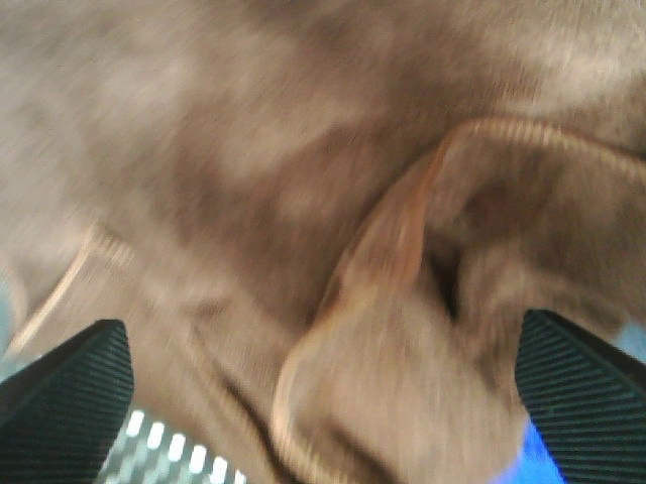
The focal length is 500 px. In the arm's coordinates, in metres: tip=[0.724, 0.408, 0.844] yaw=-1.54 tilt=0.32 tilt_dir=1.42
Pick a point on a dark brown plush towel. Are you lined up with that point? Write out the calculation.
Dark brown plush towel: at (302, 192)
Where the gripper would land: (356, 288)
Offset right in the image ≈ -0.023 m
Offset up in the image ≈ 0.025 m
Image right, in the arm's axes = (cos(yaw), sin(yaw)) = (cos(-1.54), sin(-1.54)) = (0.031, -1.000)
Image up, in the arm's axes = (-sin(yaw), cos(yaw)) = (1.000, 0.031)
Move = offset right * image right + offset up * image up = -0.023 * (0.031, -1.000) + 0.025 * (1.000, 0.031) = (0.024, 0.024) m
New position = tip + move = (0.724, 0.408) + (0.024, 0.024) = (0.748, 0.432) m
Distance to move = sqrt(0.024^2 + 0.024^2) = 0.034 m
Lined up (within 0.02 m)? 0.034 >= 0.02, so no
